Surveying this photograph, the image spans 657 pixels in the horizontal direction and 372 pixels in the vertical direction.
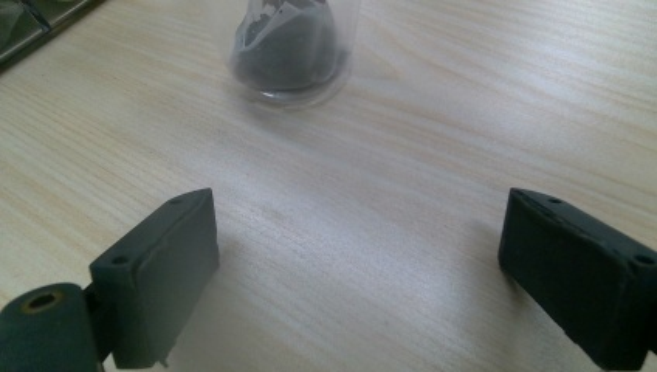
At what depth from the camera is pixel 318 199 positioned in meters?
0.115

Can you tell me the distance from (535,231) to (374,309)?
48mm

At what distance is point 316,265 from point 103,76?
4.81 inches

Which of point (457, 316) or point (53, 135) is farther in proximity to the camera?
point (53, 135)

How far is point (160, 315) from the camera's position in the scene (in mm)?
66

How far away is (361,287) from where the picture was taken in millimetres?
101

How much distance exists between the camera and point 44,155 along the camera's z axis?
12.3 centimetres

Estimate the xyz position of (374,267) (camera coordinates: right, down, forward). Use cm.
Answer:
(1.4, 2.5, 10.4)

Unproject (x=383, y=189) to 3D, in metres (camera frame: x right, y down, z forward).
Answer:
(0.019, 0.001, 0.116)

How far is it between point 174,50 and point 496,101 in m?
0.139

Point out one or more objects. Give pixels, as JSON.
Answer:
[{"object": "clear cup", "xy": [290, 47]}]

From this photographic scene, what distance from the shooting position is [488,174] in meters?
0.119

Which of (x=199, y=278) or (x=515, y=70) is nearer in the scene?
(x=199, y=278)

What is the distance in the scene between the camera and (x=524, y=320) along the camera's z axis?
0.097 metres

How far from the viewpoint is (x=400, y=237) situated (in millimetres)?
108

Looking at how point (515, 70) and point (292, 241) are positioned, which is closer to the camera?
point (292, 241)

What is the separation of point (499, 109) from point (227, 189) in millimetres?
109

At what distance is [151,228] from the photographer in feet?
0.227
